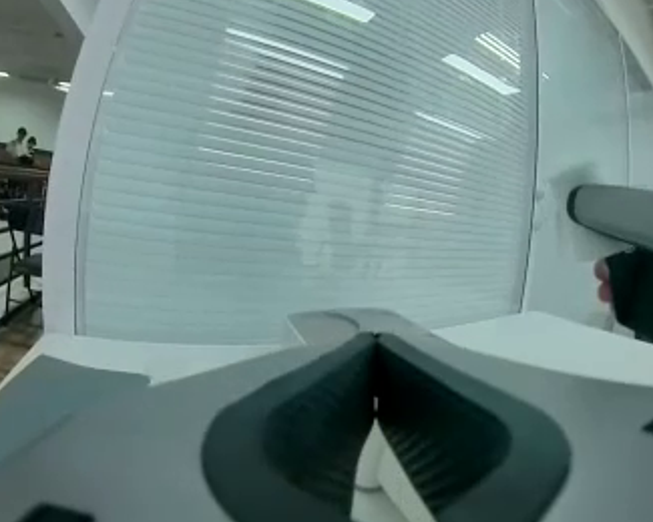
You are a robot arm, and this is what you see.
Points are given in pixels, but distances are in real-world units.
how far is it pixel (481, 3) to pixel (238, 3)
A rough figure will do. 681 millimeters
Camera-to-pixel (551, 125) range? A rough figure will do. 762 millimeters
Say the depth of pixel (238, 3). A rough figure will do. 399 millimeters
Can you tell if pixel (573, 179) is more than 240 millimeters away from the camera? no
which is deeper pixel (575, 195) or pixel (372, 31) pixel (372, 31)
what is distance of pixel (481, 3) to the camera
A rough figure will do. 574 millimeters
Find the distance between pixel (372, 31) and pixel (376, 93). A rough figure will do. 140 millimeters
how far away is pixel (376, 93) from the camera in this shot
A rough figure will do. 530 millimeters
